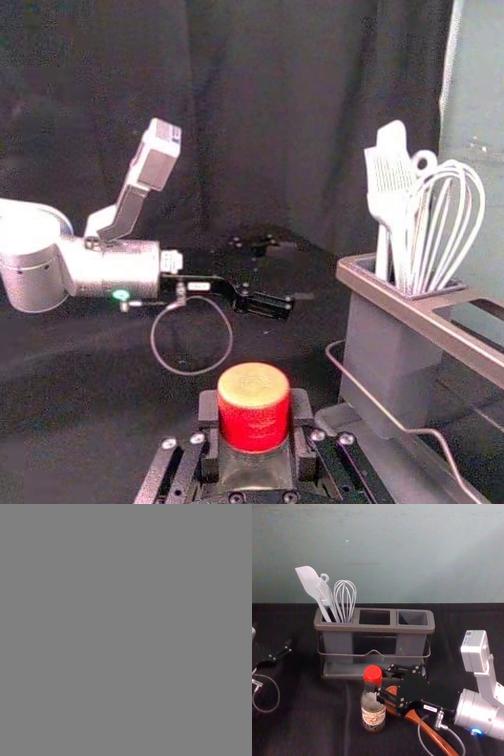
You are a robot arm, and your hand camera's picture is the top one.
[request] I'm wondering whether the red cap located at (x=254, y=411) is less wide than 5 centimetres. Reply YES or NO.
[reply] YES
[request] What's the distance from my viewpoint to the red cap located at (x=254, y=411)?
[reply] 12.7 centimetres
